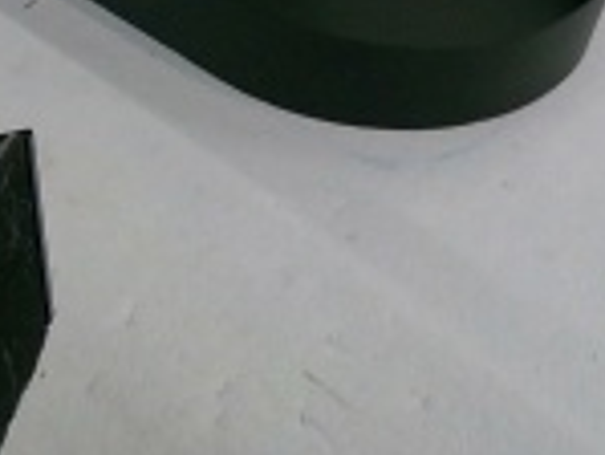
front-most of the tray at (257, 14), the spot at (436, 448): The spot at (436, 448)
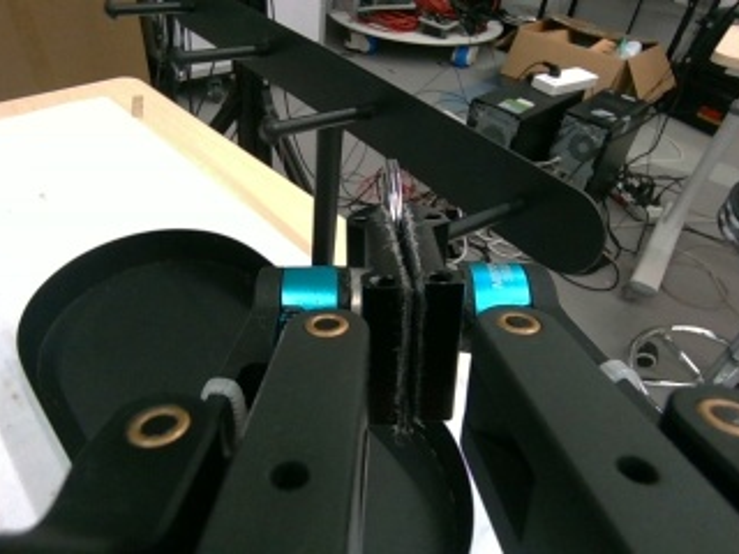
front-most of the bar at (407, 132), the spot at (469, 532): The bar at (407, 132)
